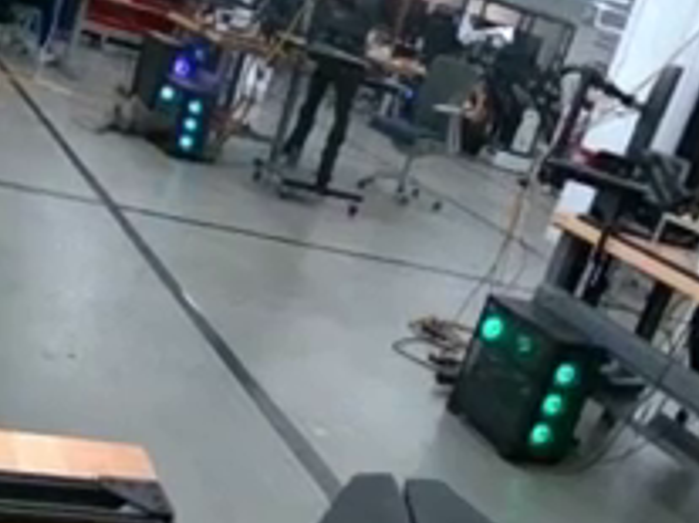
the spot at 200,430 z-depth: 3.2 m.
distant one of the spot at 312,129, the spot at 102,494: The spot at 312,129.
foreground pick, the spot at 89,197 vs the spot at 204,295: The spot at 204,295.
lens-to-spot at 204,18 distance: 5.8 m.
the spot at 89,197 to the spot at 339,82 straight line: 1.5 m.
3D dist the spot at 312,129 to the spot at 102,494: 5.3 m.
